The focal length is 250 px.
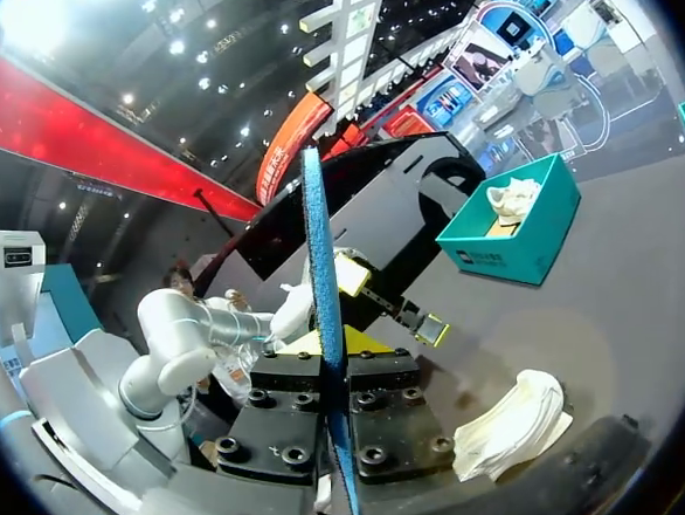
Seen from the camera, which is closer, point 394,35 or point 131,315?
point 131,315

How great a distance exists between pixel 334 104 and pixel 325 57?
1.614 m

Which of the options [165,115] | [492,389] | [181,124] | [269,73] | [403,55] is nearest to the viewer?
[492,389]

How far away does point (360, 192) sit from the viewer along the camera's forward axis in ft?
8.633

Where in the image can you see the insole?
(319, 318)

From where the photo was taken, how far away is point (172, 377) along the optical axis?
33.4cm

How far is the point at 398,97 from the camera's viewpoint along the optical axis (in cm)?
692.1

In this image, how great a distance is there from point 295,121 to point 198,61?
11.276 ft

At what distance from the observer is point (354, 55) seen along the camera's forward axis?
557.0 cm

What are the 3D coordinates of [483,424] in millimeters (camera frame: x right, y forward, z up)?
(177, 221, -213)

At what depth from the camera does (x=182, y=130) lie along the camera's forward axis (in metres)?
4.426

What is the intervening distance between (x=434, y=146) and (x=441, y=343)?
2.786 m

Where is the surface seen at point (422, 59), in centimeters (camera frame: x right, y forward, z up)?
(291.4, 630.8, 686.0)

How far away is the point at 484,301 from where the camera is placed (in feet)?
1.783

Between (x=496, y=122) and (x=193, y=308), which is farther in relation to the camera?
(x=496, y=122)

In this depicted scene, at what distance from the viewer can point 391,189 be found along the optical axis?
8.751 ft

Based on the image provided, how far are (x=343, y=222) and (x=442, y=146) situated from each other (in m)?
1.604

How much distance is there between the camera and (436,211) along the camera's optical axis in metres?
2.763
